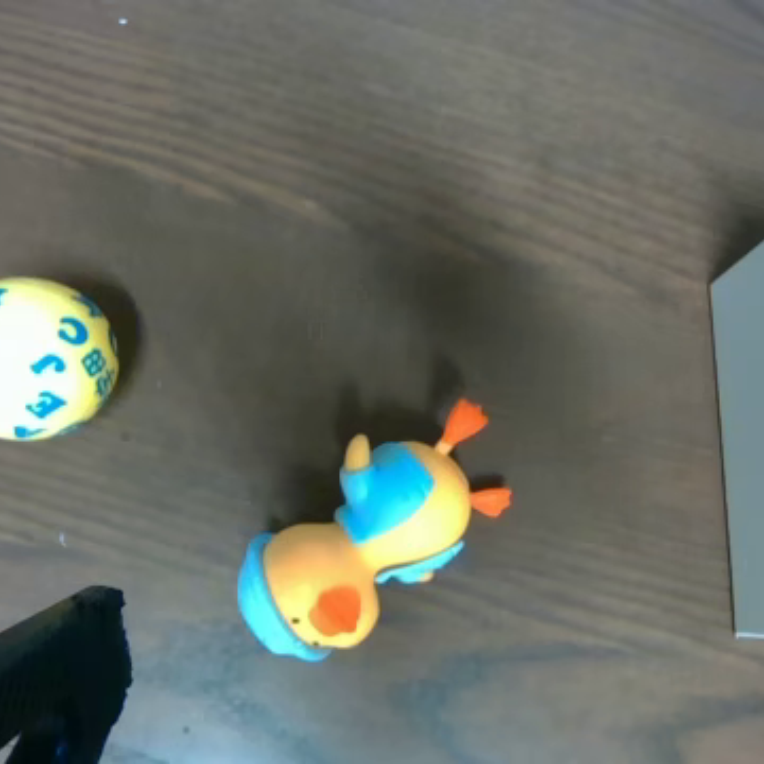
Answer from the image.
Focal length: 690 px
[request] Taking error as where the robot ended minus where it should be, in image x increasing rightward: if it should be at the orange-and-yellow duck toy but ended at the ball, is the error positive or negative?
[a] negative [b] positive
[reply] [a] negative
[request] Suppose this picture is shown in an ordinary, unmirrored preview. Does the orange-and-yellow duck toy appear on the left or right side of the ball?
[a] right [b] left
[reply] [a] right
